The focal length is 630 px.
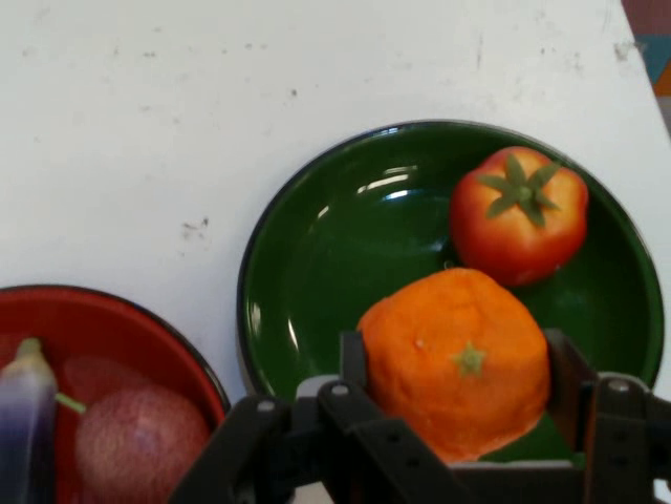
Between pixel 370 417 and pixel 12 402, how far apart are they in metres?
0.270

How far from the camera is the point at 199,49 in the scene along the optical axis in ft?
1.524

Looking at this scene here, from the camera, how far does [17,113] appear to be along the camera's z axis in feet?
1.472

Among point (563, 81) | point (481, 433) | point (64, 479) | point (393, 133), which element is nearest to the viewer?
point (481, 433)

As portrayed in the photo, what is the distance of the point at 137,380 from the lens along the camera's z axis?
0.352 metres

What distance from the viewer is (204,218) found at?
0.403 meters

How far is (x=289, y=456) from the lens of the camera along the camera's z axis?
0.422 feet

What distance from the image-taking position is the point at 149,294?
382 millimetres

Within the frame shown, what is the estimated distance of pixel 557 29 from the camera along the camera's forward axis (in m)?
0.454

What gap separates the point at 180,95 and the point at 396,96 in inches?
5.95

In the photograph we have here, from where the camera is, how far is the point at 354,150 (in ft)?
1.252

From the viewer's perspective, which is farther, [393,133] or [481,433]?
[393,133]

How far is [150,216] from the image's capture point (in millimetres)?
406

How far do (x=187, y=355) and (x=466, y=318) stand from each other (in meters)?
0.195

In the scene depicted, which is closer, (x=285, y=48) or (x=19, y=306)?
(x=19, y=306)

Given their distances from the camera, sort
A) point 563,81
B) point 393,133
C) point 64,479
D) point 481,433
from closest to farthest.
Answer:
point 481,433 → point 64,479 → point 393,133 → point 563,81

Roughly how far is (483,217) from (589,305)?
88 millimetres

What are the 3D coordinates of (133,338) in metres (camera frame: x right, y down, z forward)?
(-0.109, 0.047, 0.345)

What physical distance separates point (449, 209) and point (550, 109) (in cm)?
12.5

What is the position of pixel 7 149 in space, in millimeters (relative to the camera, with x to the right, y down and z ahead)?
(-223, -69, 436)

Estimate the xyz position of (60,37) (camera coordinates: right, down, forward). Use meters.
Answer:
(-0.206, -0.160, 0.479)

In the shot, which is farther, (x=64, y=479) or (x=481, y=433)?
(x=64, y=479)

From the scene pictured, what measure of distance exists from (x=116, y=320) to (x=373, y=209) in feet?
0.536
